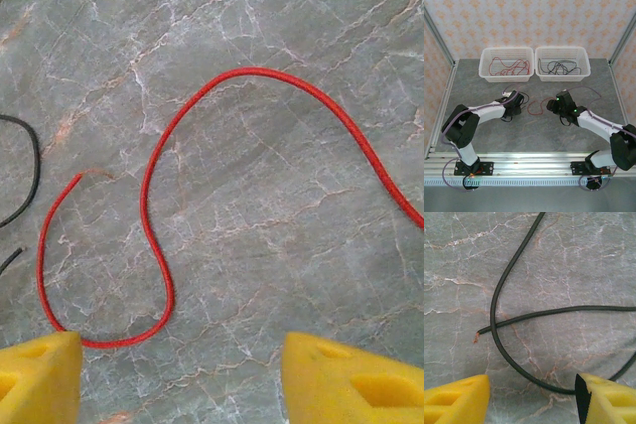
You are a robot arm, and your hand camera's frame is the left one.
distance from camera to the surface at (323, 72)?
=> It's roughly 17.6 centimeters from the lens.
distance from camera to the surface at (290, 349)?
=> It's roughly 8.9 centimeters from the lens.
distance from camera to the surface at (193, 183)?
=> It's roughly 19.7 centimeters from the lens.
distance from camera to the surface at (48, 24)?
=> It's roughly 25.6 centimeters from the lens.
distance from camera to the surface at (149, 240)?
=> It's roughly 20.3 centimeters from the lens.
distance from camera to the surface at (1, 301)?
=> It's roughly 24.7 centimeters from the lens.
